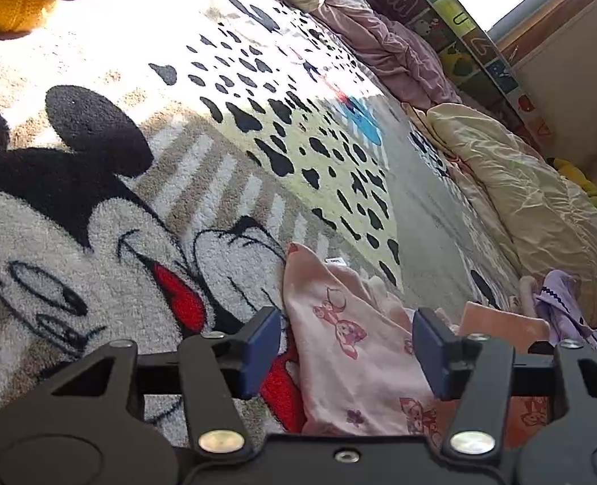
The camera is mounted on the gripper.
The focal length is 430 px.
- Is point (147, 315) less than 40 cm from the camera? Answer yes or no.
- Yes.
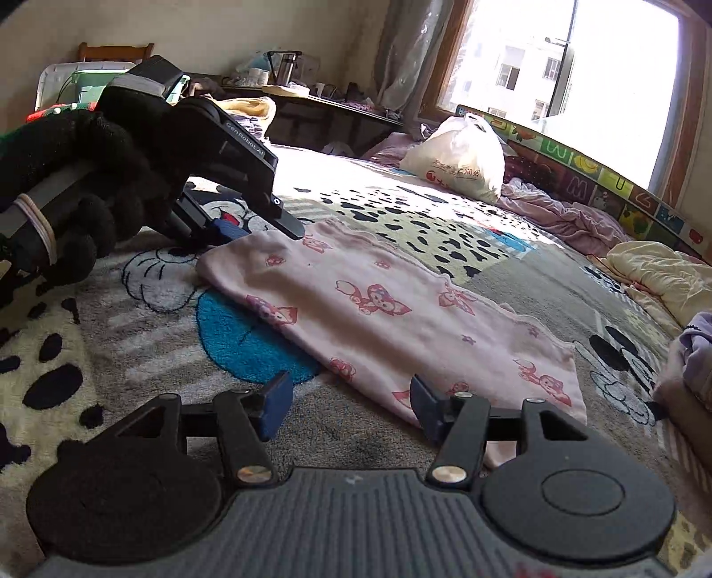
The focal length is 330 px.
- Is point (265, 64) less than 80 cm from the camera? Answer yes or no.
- No.
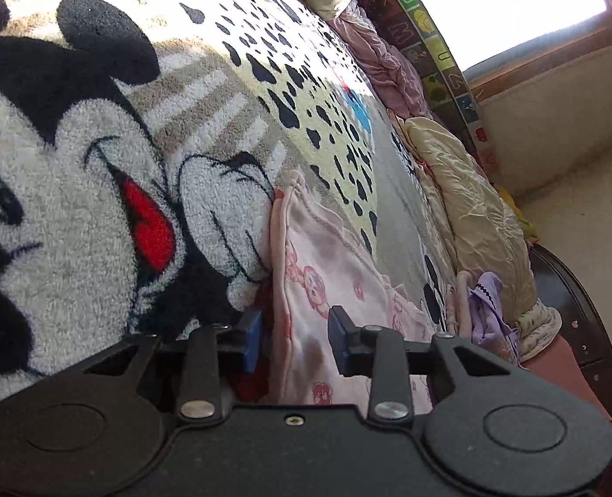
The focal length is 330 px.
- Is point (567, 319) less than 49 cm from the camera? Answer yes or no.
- No.
